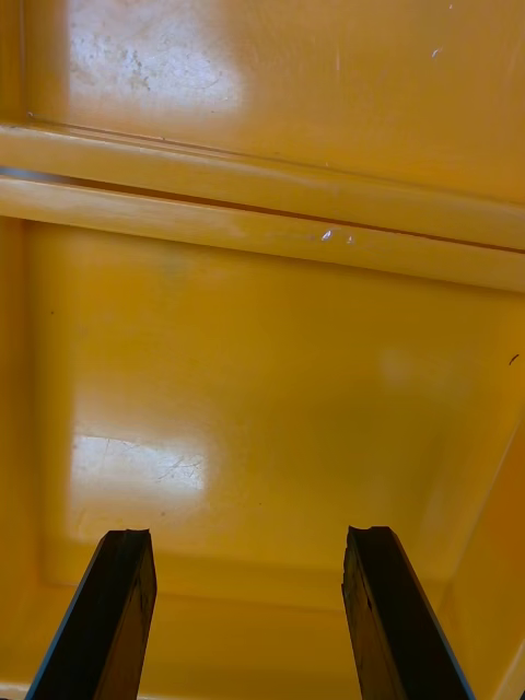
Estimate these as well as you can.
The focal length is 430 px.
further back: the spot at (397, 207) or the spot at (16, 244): spot at (16, 244)
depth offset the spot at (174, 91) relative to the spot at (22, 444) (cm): -6.1
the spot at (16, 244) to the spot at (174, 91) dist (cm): 11.3
